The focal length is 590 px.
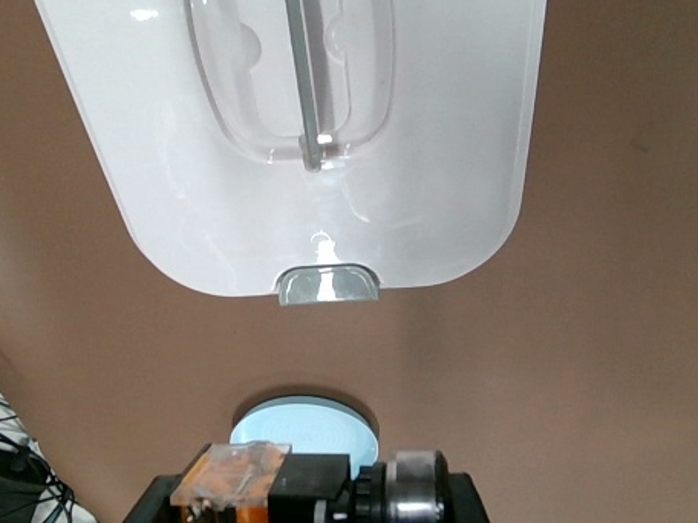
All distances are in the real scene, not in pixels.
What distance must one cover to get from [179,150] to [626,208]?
0.397 metres

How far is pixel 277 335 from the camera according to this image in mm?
637

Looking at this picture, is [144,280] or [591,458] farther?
[591,458]

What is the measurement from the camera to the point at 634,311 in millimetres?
608

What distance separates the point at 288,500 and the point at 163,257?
0.268m

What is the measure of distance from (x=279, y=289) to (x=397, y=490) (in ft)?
0.845

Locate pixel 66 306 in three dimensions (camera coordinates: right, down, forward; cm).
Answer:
(-29.3, 4.7, 61.2)

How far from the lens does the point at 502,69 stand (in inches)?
11.72

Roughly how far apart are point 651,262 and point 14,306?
2.109ft

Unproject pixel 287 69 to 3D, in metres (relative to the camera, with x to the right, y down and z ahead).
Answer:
(-0.031, -0.095, 0.297)

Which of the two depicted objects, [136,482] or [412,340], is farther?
[136,482]

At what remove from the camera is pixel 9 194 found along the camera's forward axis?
0.527m

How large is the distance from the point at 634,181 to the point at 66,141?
0.482 m

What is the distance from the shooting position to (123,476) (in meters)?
0.818

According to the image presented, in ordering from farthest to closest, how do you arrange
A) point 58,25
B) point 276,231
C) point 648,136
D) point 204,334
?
1. point 204,334
2. point 648,136
3. point 276,231
4. point 58,25

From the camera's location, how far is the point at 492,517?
0.883 meters

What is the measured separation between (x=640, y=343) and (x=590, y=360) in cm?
5.5

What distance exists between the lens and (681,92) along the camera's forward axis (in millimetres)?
461

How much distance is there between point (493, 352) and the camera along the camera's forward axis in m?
0.650

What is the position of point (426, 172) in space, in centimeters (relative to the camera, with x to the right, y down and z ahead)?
(4.3, -5.0, 33.3)

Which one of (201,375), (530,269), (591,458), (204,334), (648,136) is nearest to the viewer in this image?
(648,136)

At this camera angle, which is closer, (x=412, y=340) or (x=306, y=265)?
(x=306, y=265)

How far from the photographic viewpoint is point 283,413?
710 mm
